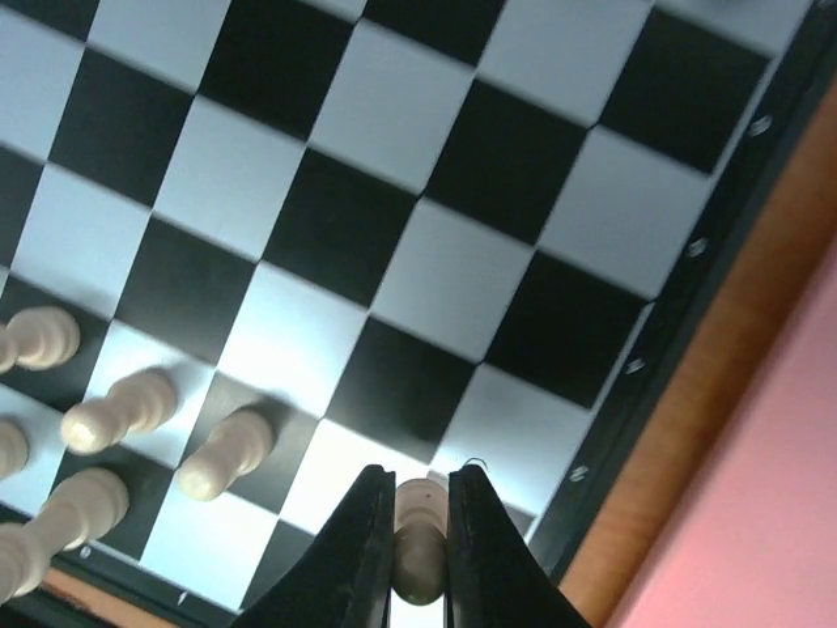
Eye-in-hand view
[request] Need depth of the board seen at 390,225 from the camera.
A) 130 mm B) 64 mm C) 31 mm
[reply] A
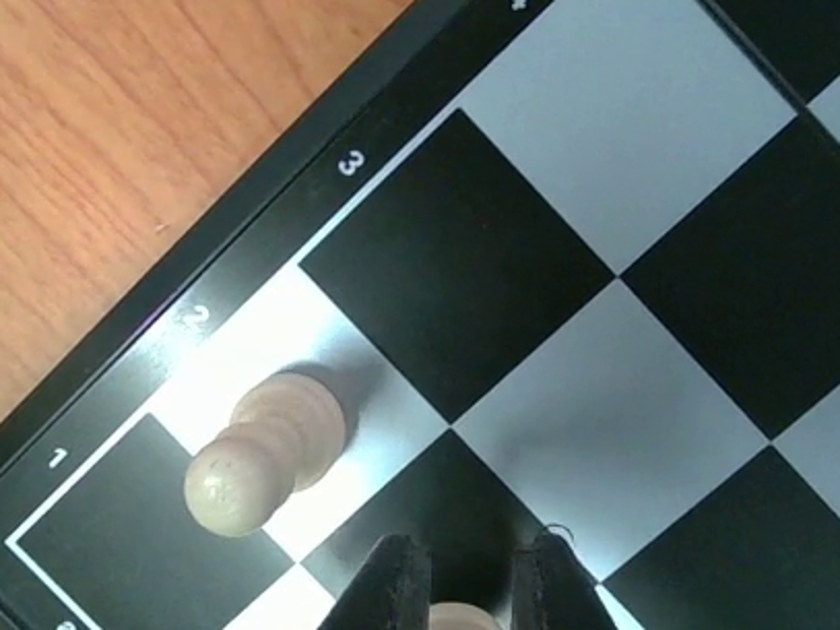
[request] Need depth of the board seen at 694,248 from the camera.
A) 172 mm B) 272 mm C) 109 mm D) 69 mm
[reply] C
